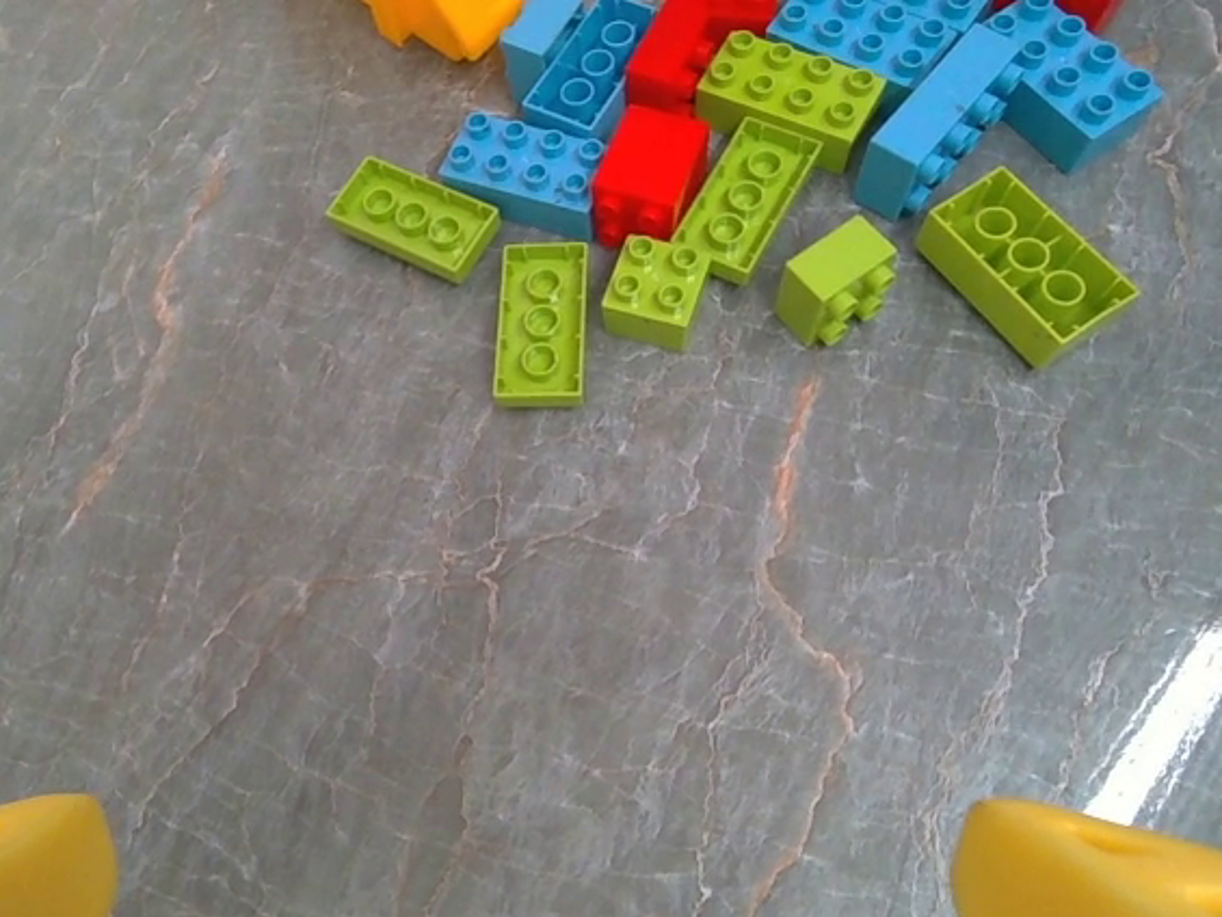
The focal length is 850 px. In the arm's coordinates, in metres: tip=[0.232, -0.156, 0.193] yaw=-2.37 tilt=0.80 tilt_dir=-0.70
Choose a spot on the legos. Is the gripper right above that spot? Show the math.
Legos: at (751, 195)
Going straight down, the gripper lands at: (601, 827)
Offset right in the picture ≈ 0.067 m
Offset up in the picture ≈ 0.224 m
Picture right, in the arm's axes = (cos(yaw), sin(yaw)) = (cos(-2.37), sin(-2.37)) = (-0.717, -0.697)
Picture up, in the arm's axes = (-sin(yaw), cos(yaw)) = (0.697, -0.717)
Move = offset right × picture right + offset up × picture up = 0.067 × (-0.717, -0.697) + 0.224 × (0.697, -0.717) = (0.108, -0.207) m
Goal = tip + move = (0.232, -0.156) + (0.108, -0.207) = (0.340, -0.363) m
Length of the move = √(0.108² + (-0.207)²) = 0.233 m
Lined up (within 0.02 m)? 0.233 ≥ 0.02, so no
